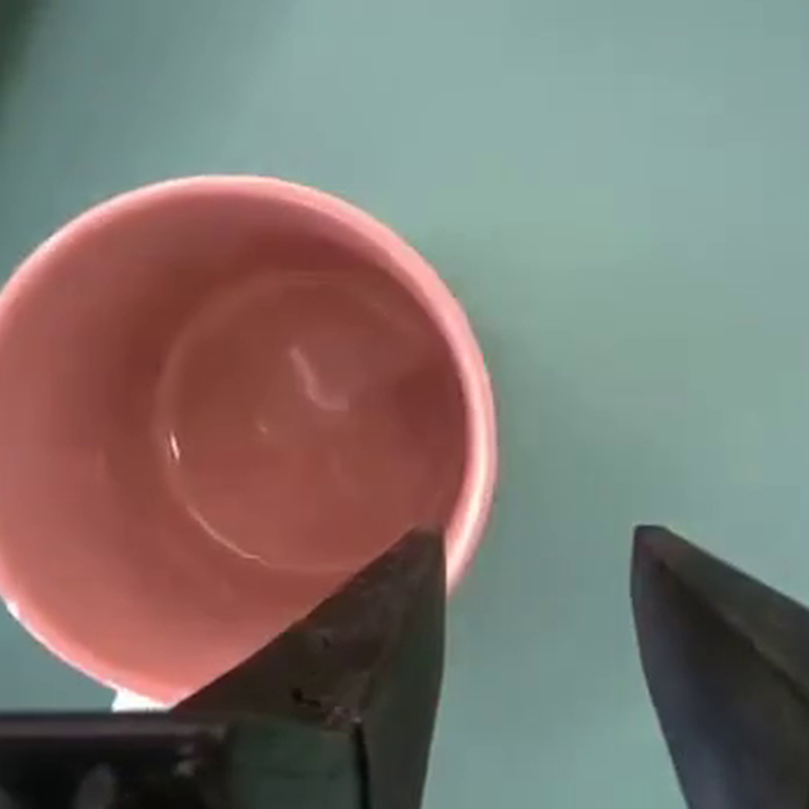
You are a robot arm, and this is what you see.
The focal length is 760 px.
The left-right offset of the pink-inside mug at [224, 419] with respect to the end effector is 3in left.
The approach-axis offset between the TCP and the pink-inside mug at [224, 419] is 3in.
